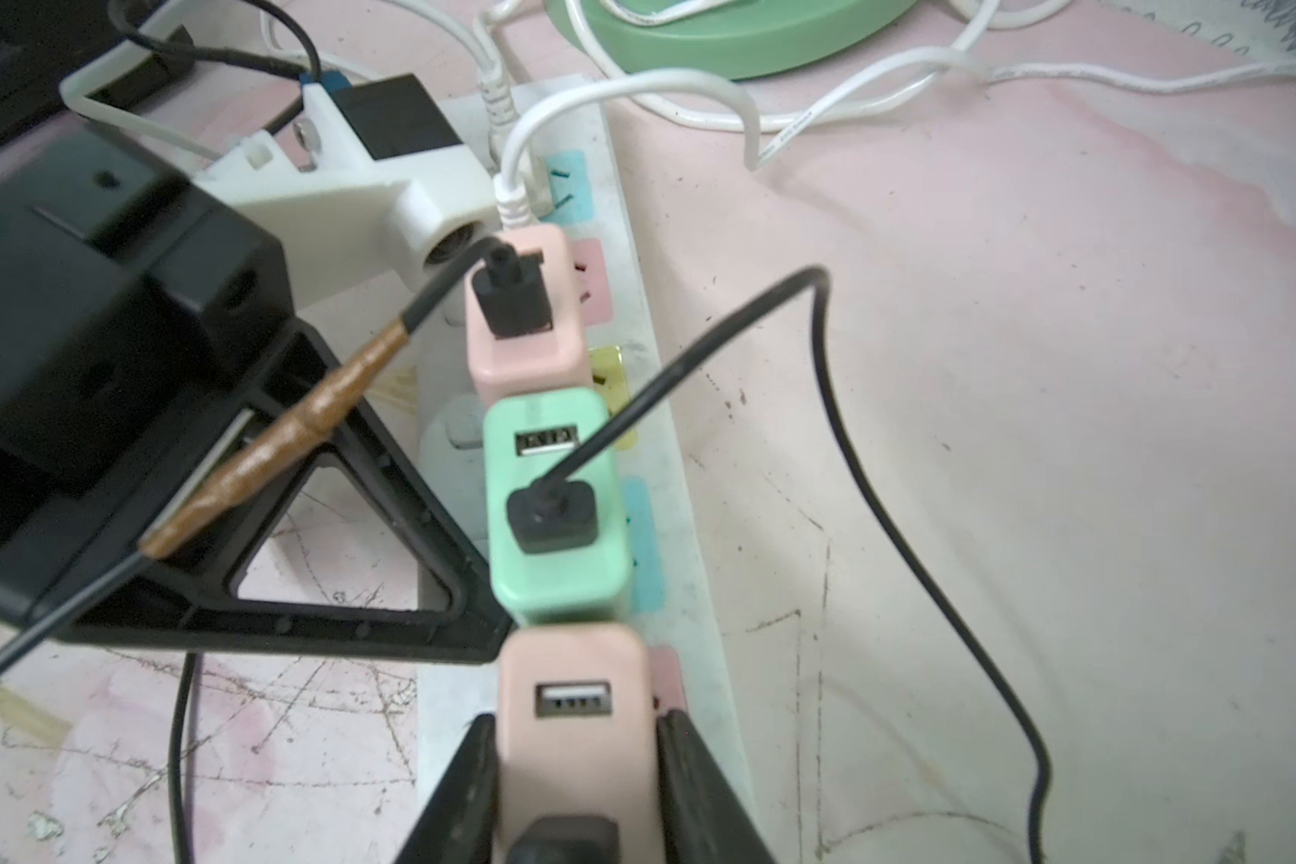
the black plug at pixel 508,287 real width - 13 mm
